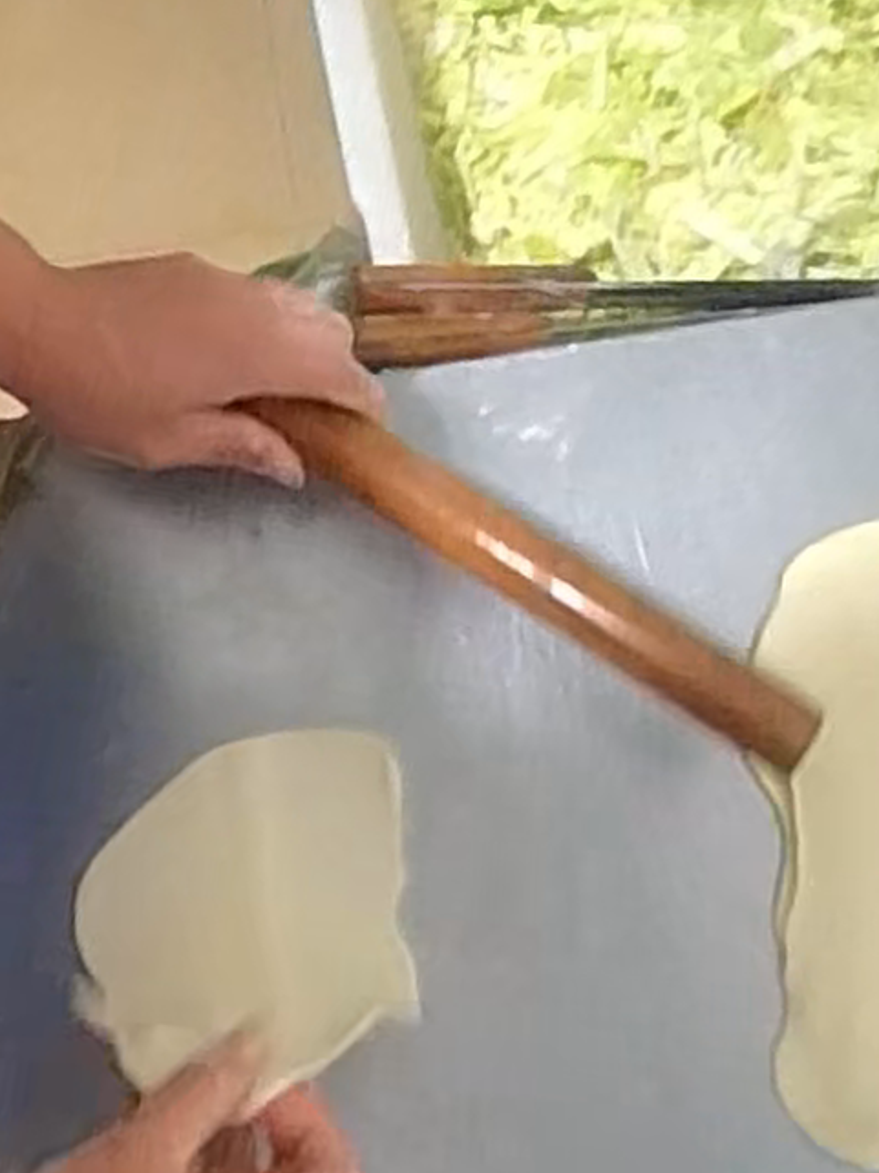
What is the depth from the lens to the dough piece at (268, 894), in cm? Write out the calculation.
Opposite edges: (258, 734), (258, 1104)
True size across the view ≈ 13.5 cm
Apparent size = 1104 − 734 = 370 px
Focal length ≈ 1420 px
Distance = focal length × true size / apparent size = 1420 × 13.5 / 370 = 51.8 cm
